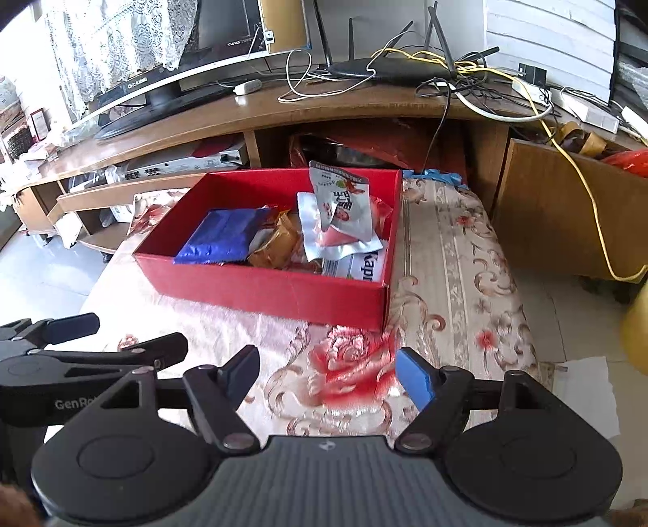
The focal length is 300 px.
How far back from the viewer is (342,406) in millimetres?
240

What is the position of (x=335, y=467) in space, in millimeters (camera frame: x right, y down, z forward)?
(2, 35, 50)

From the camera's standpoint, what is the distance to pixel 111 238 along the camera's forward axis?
0.727 m

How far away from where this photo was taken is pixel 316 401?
245 mm

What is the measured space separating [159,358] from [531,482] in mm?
172

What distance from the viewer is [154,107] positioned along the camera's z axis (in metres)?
0.653

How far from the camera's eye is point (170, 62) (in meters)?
0.468

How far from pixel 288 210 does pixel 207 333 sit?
204 millimetres

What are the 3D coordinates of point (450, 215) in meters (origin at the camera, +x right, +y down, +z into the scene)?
(0.168, -0.090, 0.379)

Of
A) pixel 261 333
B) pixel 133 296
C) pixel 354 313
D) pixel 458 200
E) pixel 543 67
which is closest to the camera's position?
pixel 354 313

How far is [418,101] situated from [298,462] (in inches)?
17.73

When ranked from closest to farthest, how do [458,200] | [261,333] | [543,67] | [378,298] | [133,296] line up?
[378,298] → [261,333] → [133,296] → [458,200] → [543,67]

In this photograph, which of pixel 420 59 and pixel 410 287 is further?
pixel 420 59

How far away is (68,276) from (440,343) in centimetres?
129.5

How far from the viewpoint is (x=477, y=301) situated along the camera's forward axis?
287mm

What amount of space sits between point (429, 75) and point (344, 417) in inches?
21.00

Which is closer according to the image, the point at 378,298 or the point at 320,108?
the point at 378,298

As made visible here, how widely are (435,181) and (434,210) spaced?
0.056 meters

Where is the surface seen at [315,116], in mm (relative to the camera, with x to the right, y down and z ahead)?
(-17, -236, 386)

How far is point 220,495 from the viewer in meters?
0.040

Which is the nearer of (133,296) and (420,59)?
(133,296)

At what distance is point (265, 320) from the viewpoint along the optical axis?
1.006ft

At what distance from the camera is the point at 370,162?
520 mm
